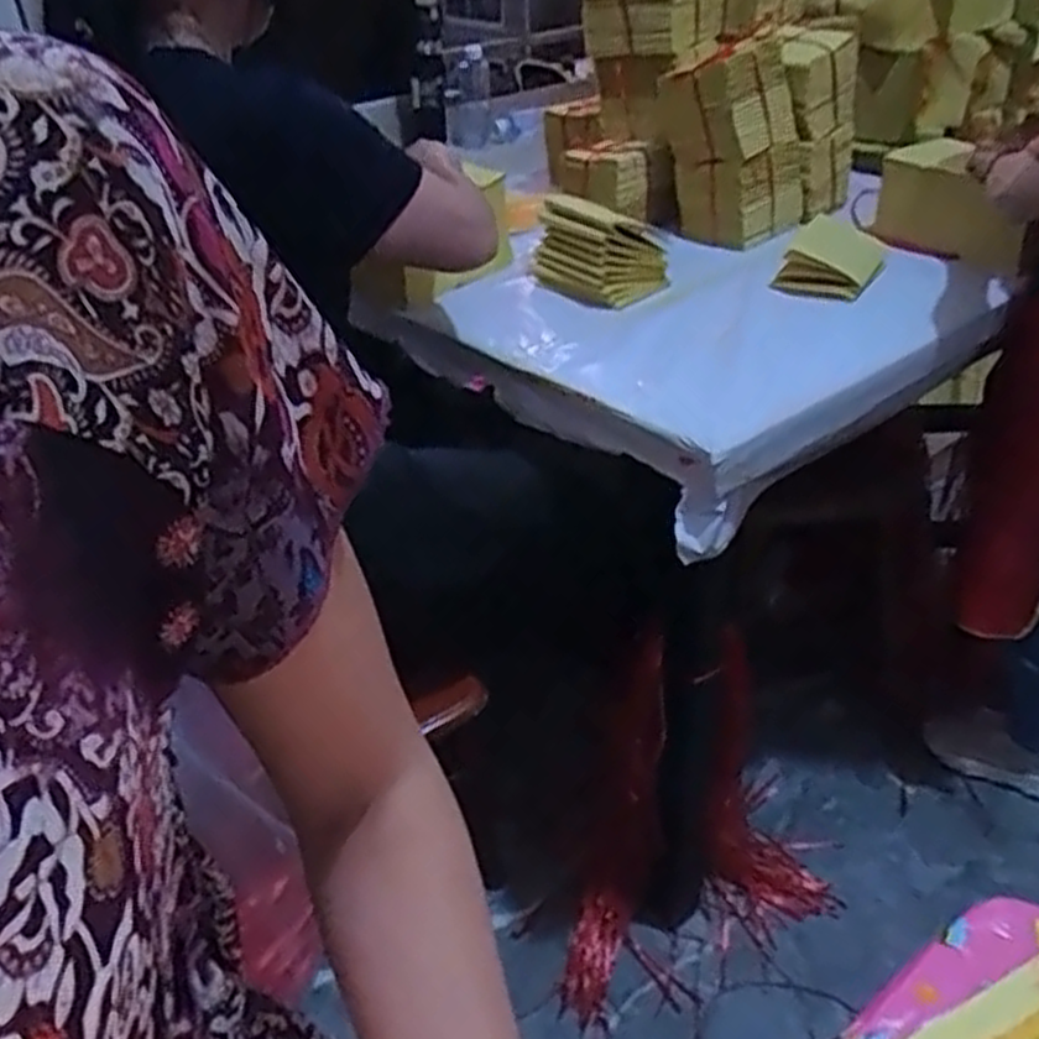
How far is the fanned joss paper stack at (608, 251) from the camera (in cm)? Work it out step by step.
Edges: (531, 261), (667, 261)
Actual size ≈ 19.4 cm
Size in pixels = 667 − 531 = 136 px
Focal length ≈ 980 px
Distance = focal length × actual size / size in pixels = 980 × 19.4 / 136 = 139.8 cm
